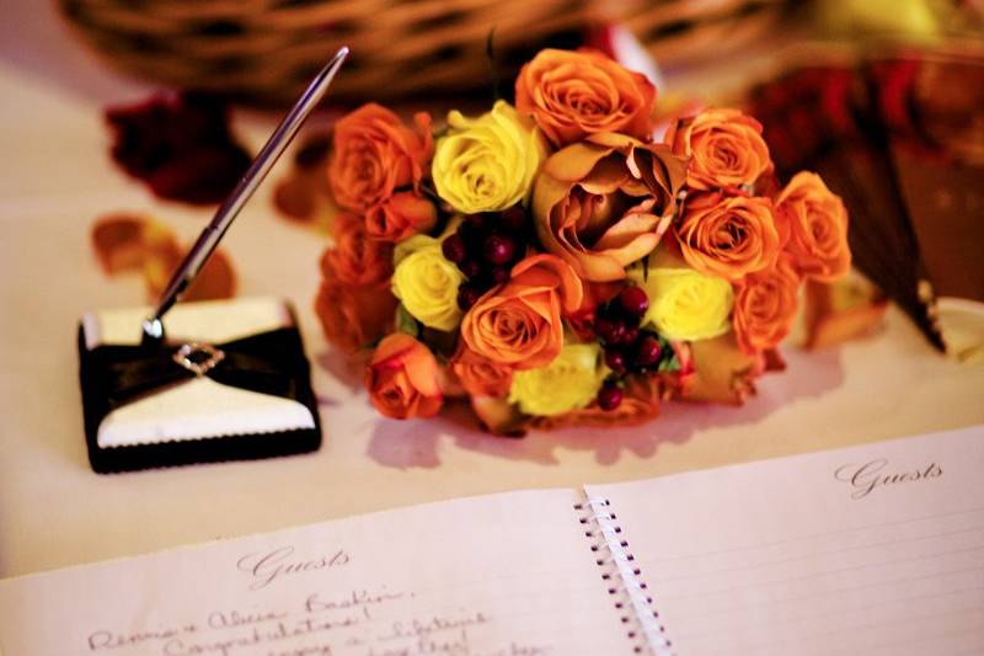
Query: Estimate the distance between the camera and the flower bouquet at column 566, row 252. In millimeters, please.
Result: 647 mm
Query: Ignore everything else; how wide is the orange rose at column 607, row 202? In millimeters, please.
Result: 59 mm
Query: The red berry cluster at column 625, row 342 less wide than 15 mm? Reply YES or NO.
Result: NO
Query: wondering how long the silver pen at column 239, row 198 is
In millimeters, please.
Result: 137 mm
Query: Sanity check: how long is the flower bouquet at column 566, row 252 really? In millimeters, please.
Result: 202 mm
